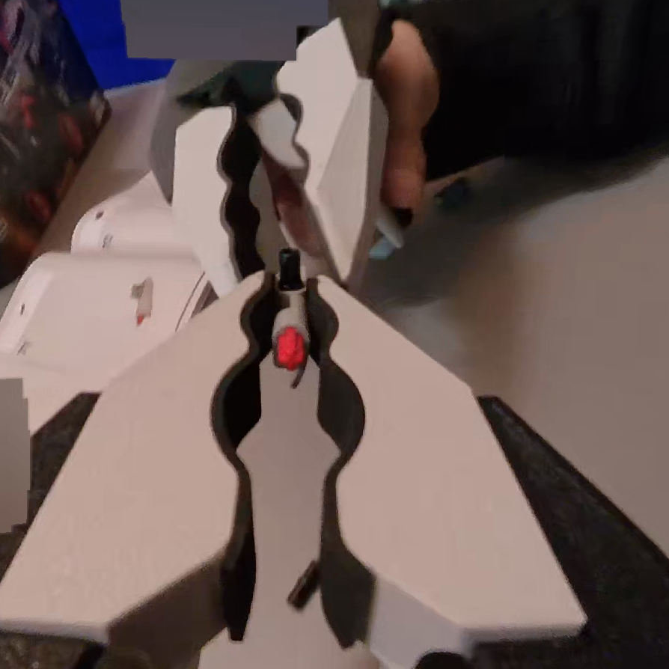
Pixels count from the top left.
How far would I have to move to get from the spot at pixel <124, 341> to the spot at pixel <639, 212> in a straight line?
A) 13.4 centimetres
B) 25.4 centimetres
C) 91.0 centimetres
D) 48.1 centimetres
B) 25.4 centimetres
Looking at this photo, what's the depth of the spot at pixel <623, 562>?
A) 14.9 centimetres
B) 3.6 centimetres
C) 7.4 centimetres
C) 7.4 centimetres
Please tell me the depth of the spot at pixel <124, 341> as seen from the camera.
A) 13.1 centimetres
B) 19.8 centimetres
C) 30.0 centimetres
C) 30.0 centimetres
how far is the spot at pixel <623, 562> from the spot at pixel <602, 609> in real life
0.8 centimetres
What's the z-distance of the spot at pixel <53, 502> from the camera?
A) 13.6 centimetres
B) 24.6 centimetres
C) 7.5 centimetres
C) 7.5 centimetres
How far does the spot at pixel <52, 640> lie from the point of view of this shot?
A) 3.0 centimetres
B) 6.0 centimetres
B) 6.0 centimetres
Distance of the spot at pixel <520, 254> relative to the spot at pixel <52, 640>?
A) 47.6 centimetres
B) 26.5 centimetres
B) 26.5 centimetres
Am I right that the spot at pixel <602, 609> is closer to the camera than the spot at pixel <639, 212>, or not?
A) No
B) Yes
B) Yes
